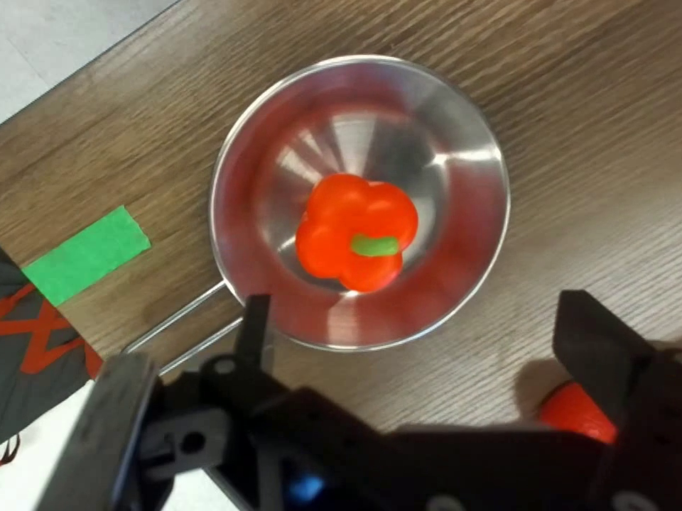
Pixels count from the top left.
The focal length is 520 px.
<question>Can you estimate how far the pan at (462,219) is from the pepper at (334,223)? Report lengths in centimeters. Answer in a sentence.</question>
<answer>A string stretched from the pepper at (334,223) to the pan at (462,219) would measure 7.3 centimeters.</answer>
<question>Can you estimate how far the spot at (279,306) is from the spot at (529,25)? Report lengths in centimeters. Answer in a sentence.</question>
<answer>A string stretched from the spot at (529,25) to the spot at (279,306) would measure 17.9 centimeters.</answer>
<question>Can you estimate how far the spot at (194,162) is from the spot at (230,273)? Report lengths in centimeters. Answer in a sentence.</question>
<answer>A string stretched from the spot at (230,273) to the spot at (194,162) would measure 5.6 centimeters.</answer>
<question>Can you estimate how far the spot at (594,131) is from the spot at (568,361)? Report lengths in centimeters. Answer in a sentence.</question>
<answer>A string stretched from the spot at (568,361) to the spot at (594,131) would measure 15.8 centimeters.</answer>
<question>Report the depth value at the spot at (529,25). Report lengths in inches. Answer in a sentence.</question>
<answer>The spot at (529,25) has a depth from the camera of 9.7 inches.</answer>
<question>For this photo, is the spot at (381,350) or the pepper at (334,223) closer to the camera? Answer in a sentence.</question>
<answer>From the camera's viewpoint, the closer of the spot at (381,350) and the pepper at (334,223) is the pepper at (334,223).</answer>
